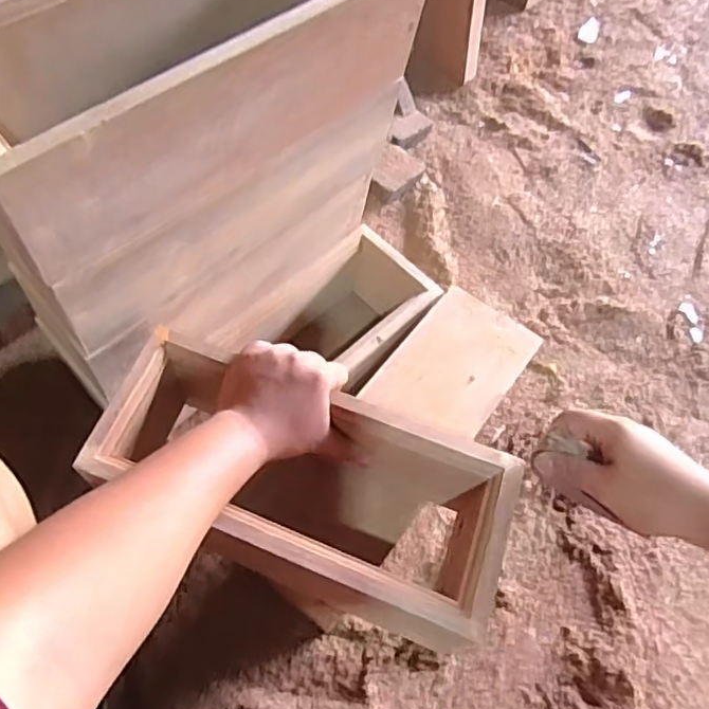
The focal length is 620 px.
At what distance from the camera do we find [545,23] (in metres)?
1.206

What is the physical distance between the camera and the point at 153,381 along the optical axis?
55.1cm

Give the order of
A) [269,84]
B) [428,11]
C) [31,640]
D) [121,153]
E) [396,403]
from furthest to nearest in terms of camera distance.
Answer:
[428,11] → [396,403] → [269,84] → [121,153] → [31,640]

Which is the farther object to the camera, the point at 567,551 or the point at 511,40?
the point at 511,40

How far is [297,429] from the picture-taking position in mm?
527

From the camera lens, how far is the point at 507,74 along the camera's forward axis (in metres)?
1.138

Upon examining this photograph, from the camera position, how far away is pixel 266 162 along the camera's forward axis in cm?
54.5

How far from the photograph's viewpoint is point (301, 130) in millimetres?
543

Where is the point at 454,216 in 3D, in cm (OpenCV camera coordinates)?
(15.8, -22.4, 100.5)

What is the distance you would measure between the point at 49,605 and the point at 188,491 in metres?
0.121

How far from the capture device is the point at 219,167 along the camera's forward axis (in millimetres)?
506

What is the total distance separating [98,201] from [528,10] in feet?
3.587

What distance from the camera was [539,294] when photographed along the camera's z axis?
3.184 feet

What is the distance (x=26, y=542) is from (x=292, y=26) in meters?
0.374

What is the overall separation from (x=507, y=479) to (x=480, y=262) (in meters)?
0.511

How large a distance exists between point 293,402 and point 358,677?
0.363 metres

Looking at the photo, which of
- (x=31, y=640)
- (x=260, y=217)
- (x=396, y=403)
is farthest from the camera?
(x=396, y=403)

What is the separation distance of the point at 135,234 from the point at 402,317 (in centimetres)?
37.1

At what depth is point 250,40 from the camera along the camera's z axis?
419mm

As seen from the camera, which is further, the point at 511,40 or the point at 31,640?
the point at 511,40

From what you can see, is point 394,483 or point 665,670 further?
point 665,670

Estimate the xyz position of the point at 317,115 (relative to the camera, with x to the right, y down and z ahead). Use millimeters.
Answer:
(-33, -213, 543)

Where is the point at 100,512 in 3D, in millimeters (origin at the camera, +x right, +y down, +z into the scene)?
(-152, 94, 361)
